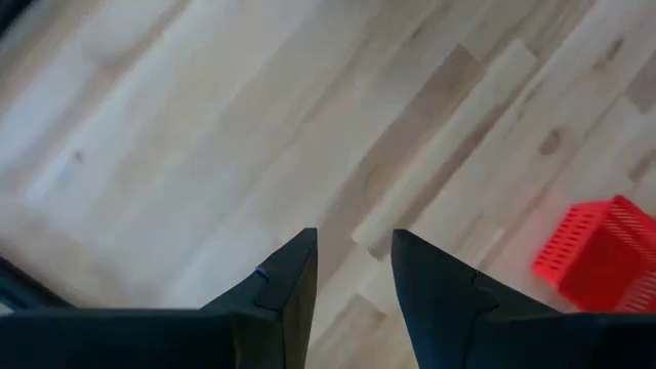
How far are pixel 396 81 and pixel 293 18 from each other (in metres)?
0.12

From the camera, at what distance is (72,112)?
305 mm

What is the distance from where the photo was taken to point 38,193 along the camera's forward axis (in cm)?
30.6

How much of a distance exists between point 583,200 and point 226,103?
406 millimetres

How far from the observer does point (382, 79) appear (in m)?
0.34

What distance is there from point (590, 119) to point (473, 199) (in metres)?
0.17

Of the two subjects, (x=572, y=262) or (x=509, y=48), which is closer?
(x=572, y=262)

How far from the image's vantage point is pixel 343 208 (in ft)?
1.12

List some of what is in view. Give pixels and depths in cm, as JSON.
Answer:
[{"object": "red basket", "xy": [605, 255], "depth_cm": 32.6}]

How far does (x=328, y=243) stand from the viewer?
1.126ft

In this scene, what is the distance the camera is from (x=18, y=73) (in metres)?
0.30

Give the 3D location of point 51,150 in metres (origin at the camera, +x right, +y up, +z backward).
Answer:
(-0.259, 0.035, -0.305)

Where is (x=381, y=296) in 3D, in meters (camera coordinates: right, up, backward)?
(0.055, -0.117, -0.354)

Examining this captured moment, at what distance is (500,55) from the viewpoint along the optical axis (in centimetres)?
35.2

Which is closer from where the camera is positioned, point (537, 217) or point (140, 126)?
point (140, 126)

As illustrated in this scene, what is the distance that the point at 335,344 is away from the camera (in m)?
0.35

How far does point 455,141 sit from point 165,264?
12.67 inches
